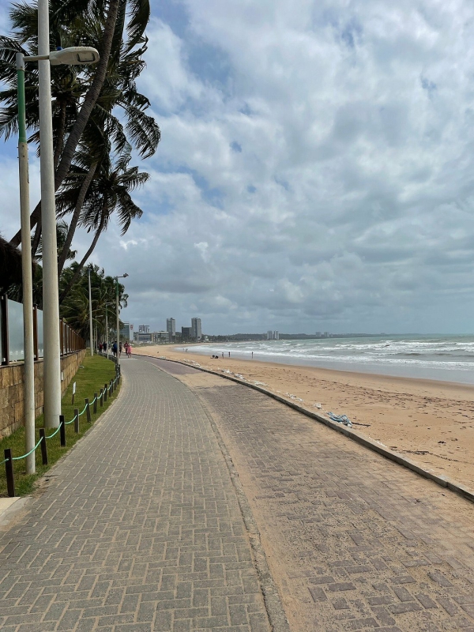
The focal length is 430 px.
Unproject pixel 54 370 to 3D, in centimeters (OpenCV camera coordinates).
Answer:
(-354, 105, 841)

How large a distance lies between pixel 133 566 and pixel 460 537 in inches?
118

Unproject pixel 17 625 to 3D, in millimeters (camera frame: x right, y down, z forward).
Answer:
(-1442, 2035, 2859)

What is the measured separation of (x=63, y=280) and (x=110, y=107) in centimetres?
3364

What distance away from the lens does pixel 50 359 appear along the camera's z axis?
8.40 meters

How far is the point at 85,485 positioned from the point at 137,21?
14.0 m

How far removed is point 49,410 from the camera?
8320 millimetres

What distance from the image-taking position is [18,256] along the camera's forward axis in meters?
11.8

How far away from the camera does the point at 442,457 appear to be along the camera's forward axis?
7.60 metres

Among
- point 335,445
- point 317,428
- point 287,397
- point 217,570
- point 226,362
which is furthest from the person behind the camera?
point 226,362

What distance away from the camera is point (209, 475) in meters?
5.85

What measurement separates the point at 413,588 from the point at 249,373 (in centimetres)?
2504

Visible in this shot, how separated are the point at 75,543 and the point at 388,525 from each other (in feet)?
9.77

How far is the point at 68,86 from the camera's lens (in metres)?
14.0

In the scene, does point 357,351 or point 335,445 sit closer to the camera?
point 335,445

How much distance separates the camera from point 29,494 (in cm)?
521

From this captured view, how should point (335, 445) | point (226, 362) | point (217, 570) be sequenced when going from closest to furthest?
point (217, 570) → point (335, 445) → point (226, 362)

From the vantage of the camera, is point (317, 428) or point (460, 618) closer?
point (460, 618)

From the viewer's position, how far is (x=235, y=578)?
335 centimetres

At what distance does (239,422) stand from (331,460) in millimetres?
3494

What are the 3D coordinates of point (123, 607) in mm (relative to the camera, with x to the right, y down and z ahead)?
(-782, 2014, 2998)

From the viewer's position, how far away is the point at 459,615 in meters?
2.95

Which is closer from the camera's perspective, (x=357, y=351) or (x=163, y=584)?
(x=163, y=584)
